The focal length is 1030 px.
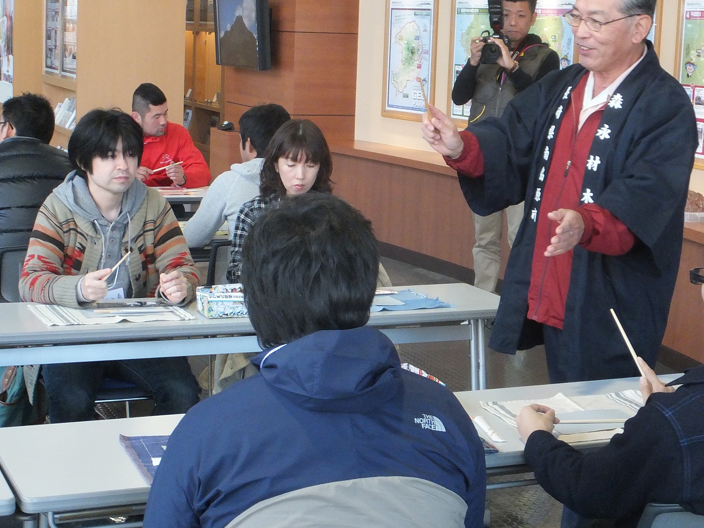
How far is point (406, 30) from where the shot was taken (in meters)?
7.92

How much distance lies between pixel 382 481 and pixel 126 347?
5.76 feet

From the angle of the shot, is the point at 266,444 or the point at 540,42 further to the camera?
the point at 540,42

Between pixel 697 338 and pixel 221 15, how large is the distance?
5.58 m

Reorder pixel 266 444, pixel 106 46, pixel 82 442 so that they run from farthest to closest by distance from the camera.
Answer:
pixel 106 46, pixel 82 442, pixel 266 444

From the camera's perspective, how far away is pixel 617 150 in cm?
251

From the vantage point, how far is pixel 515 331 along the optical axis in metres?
2.70

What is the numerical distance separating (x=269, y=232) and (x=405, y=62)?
22.0 feet

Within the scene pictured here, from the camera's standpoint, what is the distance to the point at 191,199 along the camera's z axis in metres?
5.40

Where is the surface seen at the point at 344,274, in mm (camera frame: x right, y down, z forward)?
(-10, 14, 1408)

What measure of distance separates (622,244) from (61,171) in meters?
2.43

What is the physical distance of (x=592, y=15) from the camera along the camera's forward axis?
8.16ft

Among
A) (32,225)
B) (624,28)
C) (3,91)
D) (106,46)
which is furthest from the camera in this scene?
(3,91)

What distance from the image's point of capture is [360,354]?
133cm

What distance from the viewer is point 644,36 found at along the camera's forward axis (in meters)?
2.55

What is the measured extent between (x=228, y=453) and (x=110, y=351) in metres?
1.69

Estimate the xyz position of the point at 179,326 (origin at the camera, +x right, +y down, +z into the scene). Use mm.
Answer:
(-492, 179, 2946)

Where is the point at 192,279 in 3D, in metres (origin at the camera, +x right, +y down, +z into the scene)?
(-0.51, 0.05, 3.30)

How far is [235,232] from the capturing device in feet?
11.8

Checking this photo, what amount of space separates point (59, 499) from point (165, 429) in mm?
389

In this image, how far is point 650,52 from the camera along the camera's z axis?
257 cm

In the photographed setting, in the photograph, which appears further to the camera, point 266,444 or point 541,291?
point 541,291

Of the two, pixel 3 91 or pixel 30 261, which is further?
pixel 3 91
